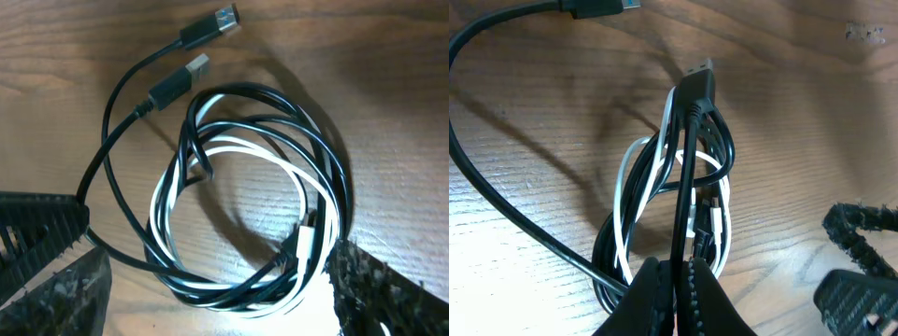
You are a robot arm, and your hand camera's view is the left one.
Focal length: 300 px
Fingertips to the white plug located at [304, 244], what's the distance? approx. 8.4 cm
